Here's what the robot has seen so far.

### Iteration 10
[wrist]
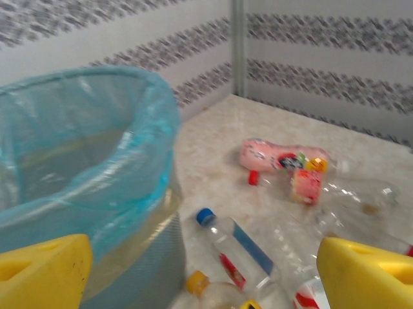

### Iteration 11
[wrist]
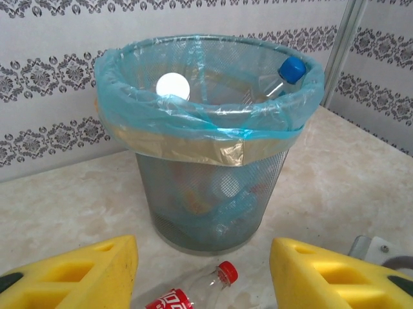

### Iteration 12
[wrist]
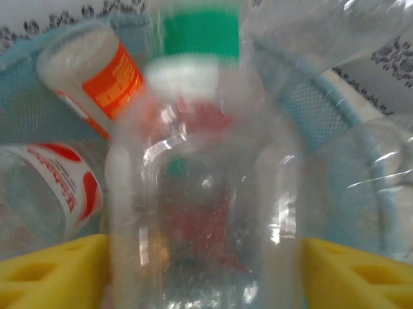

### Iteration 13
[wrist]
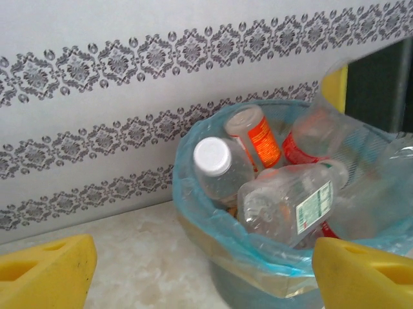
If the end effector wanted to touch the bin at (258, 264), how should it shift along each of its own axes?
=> 47 millimeters to the right, 109 millimeters down, 87 millimeters forward.
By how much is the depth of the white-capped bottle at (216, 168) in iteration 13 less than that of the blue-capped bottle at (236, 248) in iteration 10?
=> 149 millimeters.
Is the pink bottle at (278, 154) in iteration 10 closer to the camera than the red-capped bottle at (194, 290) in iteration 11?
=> No.
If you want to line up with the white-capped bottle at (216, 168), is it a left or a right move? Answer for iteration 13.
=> Right.
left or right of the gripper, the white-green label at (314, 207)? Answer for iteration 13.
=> Right.
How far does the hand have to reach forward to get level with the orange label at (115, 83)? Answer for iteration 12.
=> 104 millimeters.
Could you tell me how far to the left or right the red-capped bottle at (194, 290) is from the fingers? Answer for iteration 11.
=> 12 millimeters to the left.
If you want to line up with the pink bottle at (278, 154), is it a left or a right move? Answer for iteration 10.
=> Right.
